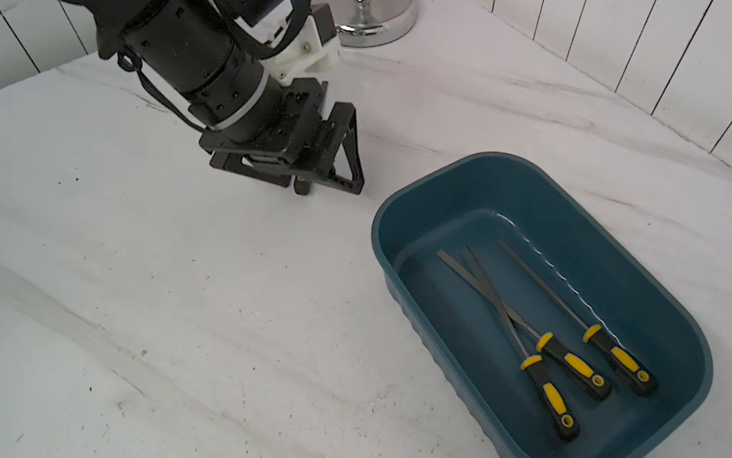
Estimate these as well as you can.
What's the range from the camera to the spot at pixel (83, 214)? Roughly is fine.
Approx. 19 in.
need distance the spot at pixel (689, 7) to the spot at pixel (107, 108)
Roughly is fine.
Approx. 25 in.
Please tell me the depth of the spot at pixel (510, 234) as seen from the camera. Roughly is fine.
Approx. 17 in.
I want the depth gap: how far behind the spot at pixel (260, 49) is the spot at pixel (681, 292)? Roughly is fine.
Approx. 3 in.
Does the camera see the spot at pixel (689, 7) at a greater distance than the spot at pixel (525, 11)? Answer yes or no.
No.
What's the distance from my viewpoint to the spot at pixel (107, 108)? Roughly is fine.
Approx. 23 in.
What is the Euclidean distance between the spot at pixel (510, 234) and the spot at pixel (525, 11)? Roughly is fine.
Approx. 14 in.
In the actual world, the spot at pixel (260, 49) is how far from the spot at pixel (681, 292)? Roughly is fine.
Approx. 16 in.
